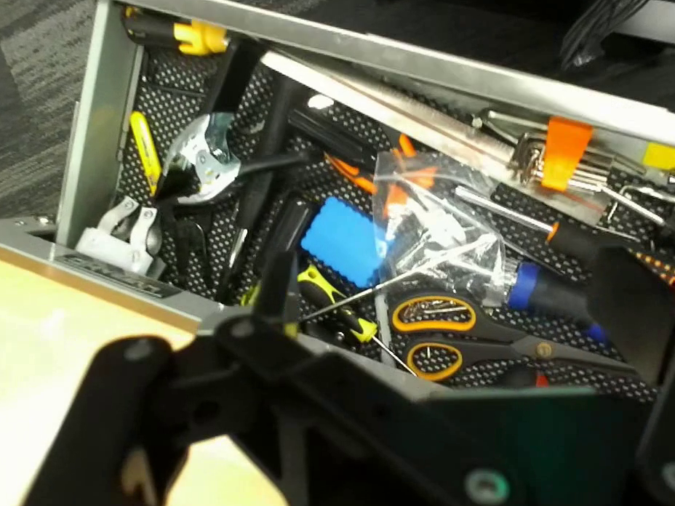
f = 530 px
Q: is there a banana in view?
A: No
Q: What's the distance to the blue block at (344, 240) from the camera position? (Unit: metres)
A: 0.429
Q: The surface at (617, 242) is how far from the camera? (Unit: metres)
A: 0.364
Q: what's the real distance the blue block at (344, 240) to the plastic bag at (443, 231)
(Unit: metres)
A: 0.079
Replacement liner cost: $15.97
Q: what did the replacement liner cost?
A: The replacement liner cost $15.97.
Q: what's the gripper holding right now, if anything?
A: Nothing that I can see
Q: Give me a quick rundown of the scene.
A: It's a view into an open metal drawer full of mixed hand tools, lying on a dark perforated liner. There are scissors, screwdrivers, a spring clamp, hex keys and a clear bag of small parts, with black gripper parts across the foreground. A pale wood-look surface is at the lower left and dark carpet at the upper left.
